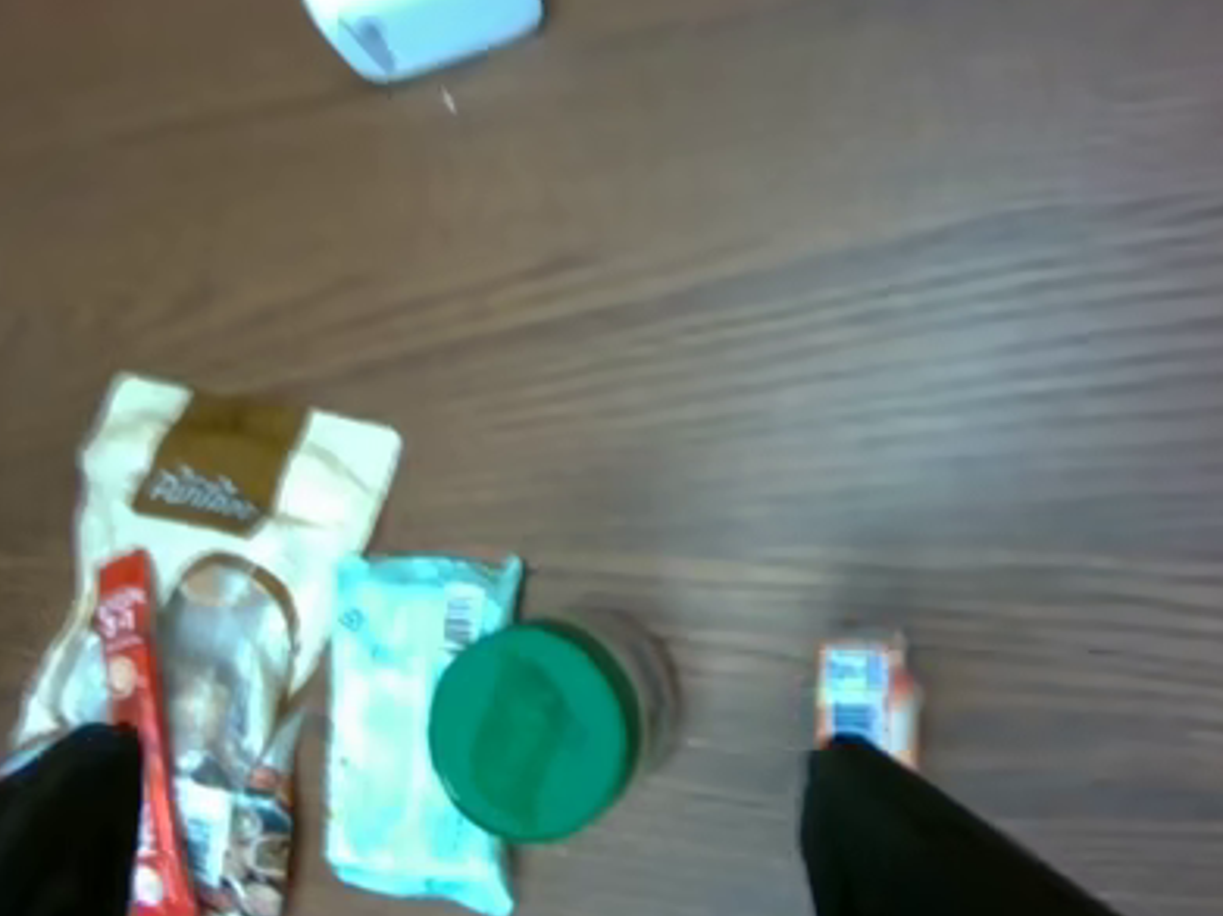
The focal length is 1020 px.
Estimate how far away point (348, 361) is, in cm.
44.8
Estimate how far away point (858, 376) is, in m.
0.368
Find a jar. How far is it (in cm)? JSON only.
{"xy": [527, 733], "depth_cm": 31.3}
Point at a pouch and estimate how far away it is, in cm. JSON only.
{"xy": [239, 476], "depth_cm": 43.8}
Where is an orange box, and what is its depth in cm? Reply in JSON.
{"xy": [861, 695], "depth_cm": 30.6}
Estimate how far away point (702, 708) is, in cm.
37.4
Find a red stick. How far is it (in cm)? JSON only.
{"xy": [129, 670], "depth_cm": 42.9}
